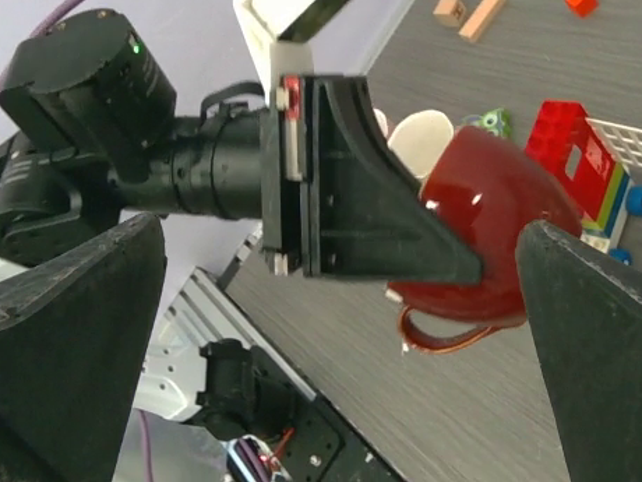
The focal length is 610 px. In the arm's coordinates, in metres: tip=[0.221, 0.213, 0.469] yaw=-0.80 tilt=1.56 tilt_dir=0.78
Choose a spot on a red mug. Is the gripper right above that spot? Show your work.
Red mug: pixel (487, 190)
Going straight down, the gripper lands: right of the image
Error right in the image ≈ -0.010 m
Error up in the image ≈ 0.095 m
Image right, in the arm's axes = (cos(yaw), sin(yaw)) = (cos(-0.80), sin(-0.80)) = (0.697, -0.717)
Image up, in the arm's axes = (-sin(yaw), cos(yaw)) = (0.717, 0.697)
Move = error right · image right + error up · image up = -0.010 · (0.697, -0.717) + 0.095 · (0.717, 0.697) = (0.061, 0.073) m
New position = tip + move = (0.221, 0.213) + (0.061, 0.073) = (0.282, 0.286) m
Length of the move = √(0.061² + 0.073²) = 0.095 m
Lined up (within 0.02 m)? 0.095 ≥ 0.02, so no
